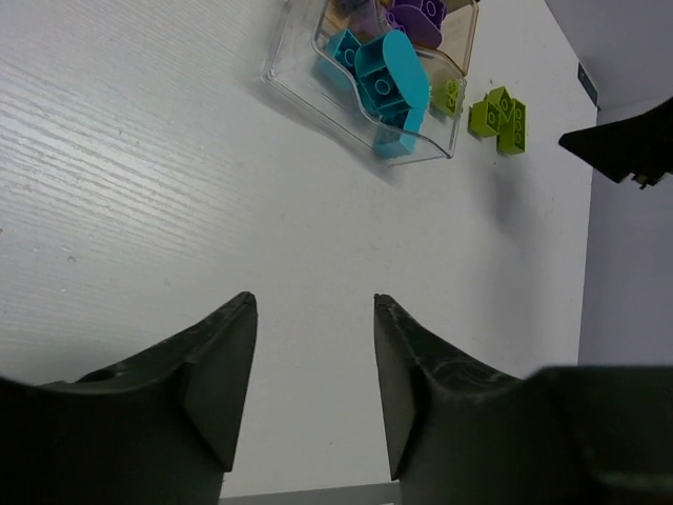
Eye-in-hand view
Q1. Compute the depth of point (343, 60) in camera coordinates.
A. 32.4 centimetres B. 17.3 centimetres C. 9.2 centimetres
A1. A. 32.4 centimetres

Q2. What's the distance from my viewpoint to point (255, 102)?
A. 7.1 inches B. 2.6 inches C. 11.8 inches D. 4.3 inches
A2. C. 11.8 inches

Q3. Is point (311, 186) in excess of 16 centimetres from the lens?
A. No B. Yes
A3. B. Yes

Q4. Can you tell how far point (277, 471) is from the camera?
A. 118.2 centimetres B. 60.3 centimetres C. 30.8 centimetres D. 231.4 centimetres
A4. C. 30.8 centimetres

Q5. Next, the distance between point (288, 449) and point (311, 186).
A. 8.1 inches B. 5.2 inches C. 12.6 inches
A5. A. 8.1 inches

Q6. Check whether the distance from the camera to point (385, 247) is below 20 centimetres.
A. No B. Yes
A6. A. No

